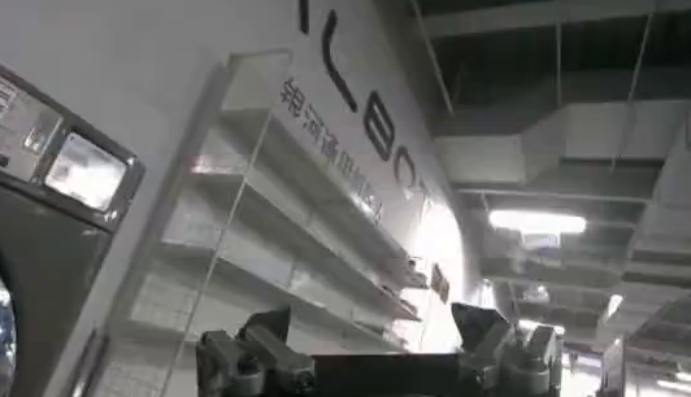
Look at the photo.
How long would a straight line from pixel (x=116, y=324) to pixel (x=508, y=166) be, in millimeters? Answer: around 4796mm
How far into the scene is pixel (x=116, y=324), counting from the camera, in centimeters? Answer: around 157.1cm
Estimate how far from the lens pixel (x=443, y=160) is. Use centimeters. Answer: around 559.8cm
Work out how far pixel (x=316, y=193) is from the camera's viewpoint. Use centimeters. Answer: around 259.3cm
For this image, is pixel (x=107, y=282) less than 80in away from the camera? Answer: yes
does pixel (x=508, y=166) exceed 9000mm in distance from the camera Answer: no
